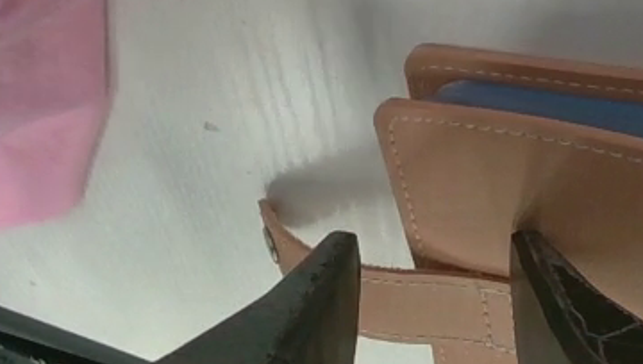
the card holder seen at (x=617, y=216) camera distance: 5.0 inches
point (x=618, y=206)/point (x=629, y=348) closer to camera: point (x=629, y=348)
extra depth of point (x=27, y=295) over the blue card seen at (x=579, y=111): 8.3 inches
camera depth of point (x=184, y=197): 8.9 inches
